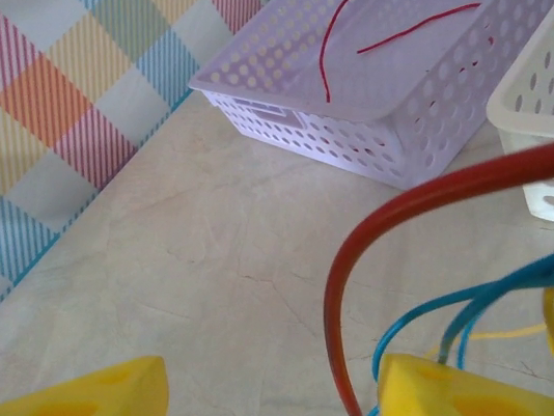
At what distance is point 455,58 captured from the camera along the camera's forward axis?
0.767ft

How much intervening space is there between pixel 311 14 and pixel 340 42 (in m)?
0.04

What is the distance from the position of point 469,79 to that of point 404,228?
0.10m

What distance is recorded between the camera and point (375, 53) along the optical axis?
41.6 cm

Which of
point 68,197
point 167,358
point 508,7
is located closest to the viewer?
point 508,7

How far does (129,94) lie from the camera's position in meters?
0.61

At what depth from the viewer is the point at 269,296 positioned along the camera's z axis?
11.37 inches

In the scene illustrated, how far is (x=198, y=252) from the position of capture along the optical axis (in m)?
0.36

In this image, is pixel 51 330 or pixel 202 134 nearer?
pixel 51 330

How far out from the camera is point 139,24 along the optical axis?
0.60 meters

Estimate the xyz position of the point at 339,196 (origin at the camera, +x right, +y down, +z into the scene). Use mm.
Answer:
(48, -9, 316)

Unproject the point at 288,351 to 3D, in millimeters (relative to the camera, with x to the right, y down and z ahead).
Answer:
(7, 90, 252)

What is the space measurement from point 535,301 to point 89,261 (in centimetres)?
42.3

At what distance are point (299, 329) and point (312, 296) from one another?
24mm

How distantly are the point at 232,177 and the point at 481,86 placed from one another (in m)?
0.23

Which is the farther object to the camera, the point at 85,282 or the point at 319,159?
the point at 85,282

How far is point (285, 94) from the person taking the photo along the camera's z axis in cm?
45.8

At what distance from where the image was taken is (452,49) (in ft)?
0.75

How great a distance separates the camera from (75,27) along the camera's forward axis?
0.55 m

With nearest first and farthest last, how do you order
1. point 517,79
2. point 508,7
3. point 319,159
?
point 517,79
point 508,7
point 319,159

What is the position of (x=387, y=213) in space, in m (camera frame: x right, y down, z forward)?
(0.017, 0.001, 0.063)

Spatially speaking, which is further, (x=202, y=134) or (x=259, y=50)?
(x=202, y=134)

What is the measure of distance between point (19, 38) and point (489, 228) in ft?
1.87
